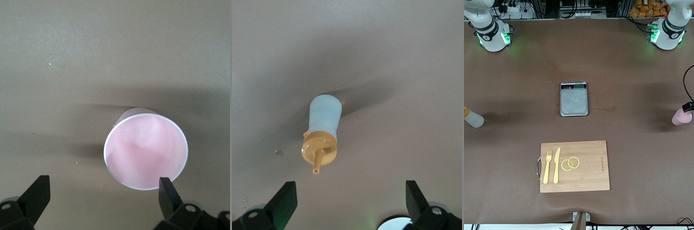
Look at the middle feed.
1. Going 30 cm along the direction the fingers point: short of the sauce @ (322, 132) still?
No
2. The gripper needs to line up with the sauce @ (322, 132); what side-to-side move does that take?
5.1 cm left
